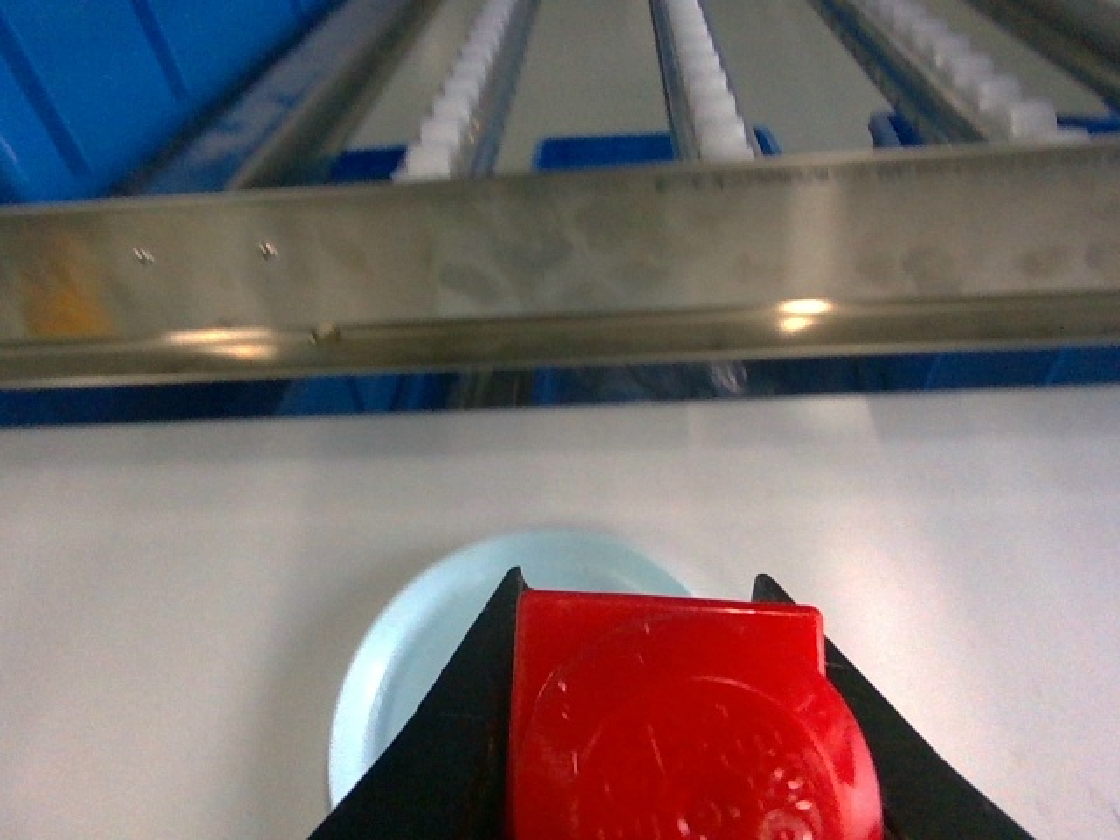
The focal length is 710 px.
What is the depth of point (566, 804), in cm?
6.3
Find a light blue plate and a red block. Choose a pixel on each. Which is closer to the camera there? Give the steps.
Light blue plate: at (417, 630), depth ≈ 34.7 cm
Red block: at (683, 718), depth ≈ 6.4 cm
Compare the depths: 6.4 < 34.7
Answer: red block
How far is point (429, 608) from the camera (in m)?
0.351
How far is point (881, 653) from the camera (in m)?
0.334
